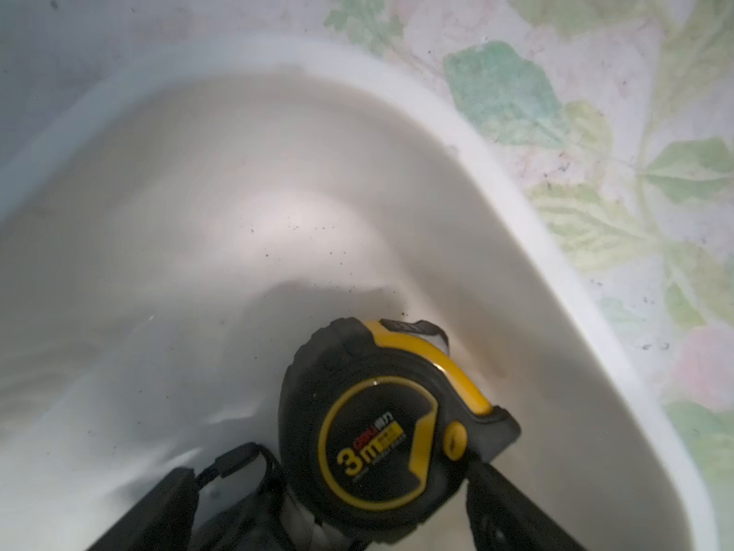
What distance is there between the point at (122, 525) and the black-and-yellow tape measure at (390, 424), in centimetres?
6.7 cm
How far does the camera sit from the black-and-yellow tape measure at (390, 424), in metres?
0.085 m
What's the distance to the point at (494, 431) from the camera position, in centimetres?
8.9 cm
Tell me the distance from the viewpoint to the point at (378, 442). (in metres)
0.085 m
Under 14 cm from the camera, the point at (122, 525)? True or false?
true
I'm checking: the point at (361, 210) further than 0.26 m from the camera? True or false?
false
